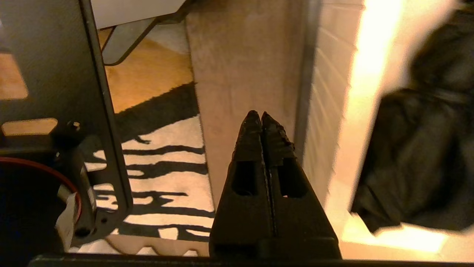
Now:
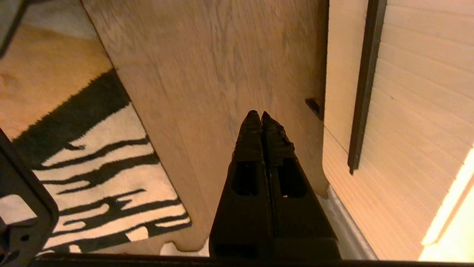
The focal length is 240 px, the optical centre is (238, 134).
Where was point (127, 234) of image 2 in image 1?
[159, 230]
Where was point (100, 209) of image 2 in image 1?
[145, 200]
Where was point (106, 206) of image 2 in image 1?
[150, 199]
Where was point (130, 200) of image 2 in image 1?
[172, 200]
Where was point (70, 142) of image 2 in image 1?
[139, 135]
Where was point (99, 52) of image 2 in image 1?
[186, 66]
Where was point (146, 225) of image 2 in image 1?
[178, 228]
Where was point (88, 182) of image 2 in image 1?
[142, 173]
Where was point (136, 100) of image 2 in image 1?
[203, 113]
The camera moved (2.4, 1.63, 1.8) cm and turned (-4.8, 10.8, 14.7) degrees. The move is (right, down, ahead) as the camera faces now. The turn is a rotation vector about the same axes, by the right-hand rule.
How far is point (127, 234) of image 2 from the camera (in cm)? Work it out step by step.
Same point in image 1: (159, 230)
Lens distortion: small
Corrected for the turn = (159, 230) rotated by (4.8, -10.8, -14.7) degrees = (136, 237)
Parallax in x = 136 - 127 = 9 px, too small to triangulate
Depth by eye ~ 80.7 cm
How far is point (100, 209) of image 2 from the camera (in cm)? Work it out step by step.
Same point in image 1: (145, 200)
Lens distortion: small
Corrected for the turn = (145, 200) rotated by (4.8, -10.8, -14.7) degrees = (111, 212)
Parallax in x = 111 - 100 = 11 px
Pixels from centre = 111 - 238 = -127 px
Depth = (focal length * move right - pixels from centre * move ahead) / parallax = (240 * 2.4 - (-127) * 1.8) / 11 = (576 - (-228.6)) / 11 = 804.6 / 11 = 73.1 cm
